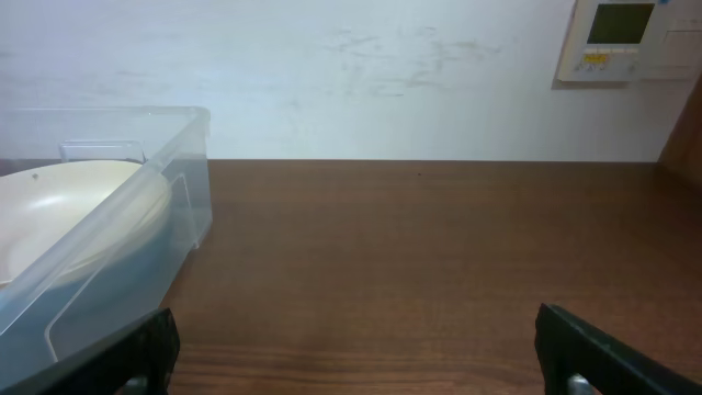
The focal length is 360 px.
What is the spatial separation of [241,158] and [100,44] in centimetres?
27.1

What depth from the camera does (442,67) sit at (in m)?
0.558

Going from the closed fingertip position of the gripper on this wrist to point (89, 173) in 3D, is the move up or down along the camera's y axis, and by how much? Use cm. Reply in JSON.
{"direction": "up", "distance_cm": 6.0}

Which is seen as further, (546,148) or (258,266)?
(546,148)

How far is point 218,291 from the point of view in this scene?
347 millimetres

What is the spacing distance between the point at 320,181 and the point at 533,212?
1.002ft

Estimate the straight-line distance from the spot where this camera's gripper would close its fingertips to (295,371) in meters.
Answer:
0.207

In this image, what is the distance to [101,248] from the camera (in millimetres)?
221

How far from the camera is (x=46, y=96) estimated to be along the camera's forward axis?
580 mm

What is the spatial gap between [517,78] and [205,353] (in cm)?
57.0

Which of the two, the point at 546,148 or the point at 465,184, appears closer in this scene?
the point at 465,184

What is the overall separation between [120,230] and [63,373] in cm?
20.8

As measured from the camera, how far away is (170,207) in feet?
1.078

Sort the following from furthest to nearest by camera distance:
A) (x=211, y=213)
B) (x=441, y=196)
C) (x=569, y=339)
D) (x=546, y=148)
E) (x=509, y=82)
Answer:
(x=546, y=148), (x=509, y=82), (x=441, y=196), (x=211, y=213), (x=569, y=339)

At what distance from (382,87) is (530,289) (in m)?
0.370

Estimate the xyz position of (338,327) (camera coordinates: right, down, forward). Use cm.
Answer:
(-0.8, 11.4, 30.9)

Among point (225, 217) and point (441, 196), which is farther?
point (441, 196)

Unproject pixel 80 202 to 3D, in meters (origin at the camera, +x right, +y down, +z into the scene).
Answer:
(-0.303, 0.007, 0.400)

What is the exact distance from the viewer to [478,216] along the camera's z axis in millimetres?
466

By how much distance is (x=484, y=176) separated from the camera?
0.573m

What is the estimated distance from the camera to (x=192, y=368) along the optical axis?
27.5 cm

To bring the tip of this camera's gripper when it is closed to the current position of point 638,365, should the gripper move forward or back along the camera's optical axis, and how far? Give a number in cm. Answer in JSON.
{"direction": "back", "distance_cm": 3.2}

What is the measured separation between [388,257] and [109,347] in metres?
0.337

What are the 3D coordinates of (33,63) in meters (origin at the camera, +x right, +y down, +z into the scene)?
(-0.495, -0.210, 0.556)

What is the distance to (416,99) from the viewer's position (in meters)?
0.582

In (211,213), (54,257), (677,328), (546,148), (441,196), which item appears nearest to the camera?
(54,257)

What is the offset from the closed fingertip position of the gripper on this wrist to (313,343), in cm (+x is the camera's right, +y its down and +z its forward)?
(-2.8, 8.7, 19.9)
